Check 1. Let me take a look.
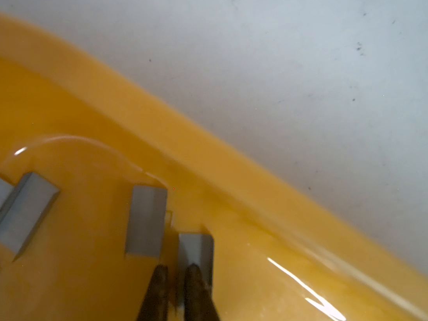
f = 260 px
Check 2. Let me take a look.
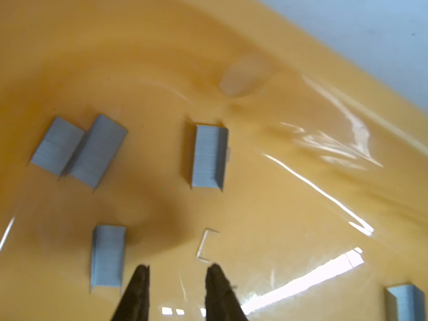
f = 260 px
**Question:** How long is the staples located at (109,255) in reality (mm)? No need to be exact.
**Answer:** 25 millimeters.

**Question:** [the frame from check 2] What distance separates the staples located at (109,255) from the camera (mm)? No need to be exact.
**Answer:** 109 millimeters.

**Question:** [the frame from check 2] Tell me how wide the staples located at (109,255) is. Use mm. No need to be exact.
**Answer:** 13 millimeters.

